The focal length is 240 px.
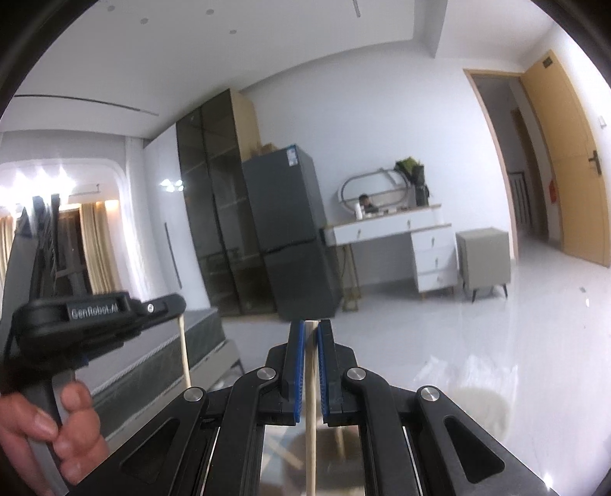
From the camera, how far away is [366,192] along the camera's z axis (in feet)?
6.83

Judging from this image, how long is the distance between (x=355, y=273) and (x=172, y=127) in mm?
2602

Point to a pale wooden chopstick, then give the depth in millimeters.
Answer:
(311, 440), 107 millimeters

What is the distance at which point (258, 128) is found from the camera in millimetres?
2345

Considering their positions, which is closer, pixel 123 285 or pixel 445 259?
pixel 445 259

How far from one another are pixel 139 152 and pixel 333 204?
2560 mm

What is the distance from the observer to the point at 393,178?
78.42 inches

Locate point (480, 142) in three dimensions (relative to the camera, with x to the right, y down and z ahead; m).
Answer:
(1.659, -1.056, 1.669)

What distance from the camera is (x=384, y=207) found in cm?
204.7

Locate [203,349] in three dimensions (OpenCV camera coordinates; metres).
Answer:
(-0.516, 0.499, 1.041)

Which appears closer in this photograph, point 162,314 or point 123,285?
point 162,314

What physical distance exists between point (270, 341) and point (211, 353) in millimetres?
666

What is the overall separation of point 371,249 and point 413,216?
68.4 centimetres

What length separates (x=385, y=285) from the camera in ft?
7.33

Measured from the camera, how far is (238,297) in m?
2.21

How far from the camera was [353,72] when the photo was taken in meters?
1.93

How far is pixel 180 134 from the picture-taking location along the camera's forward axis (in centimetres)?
217.4

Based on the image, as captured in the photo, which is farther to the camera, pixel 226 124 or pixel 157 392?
pixel 226 124
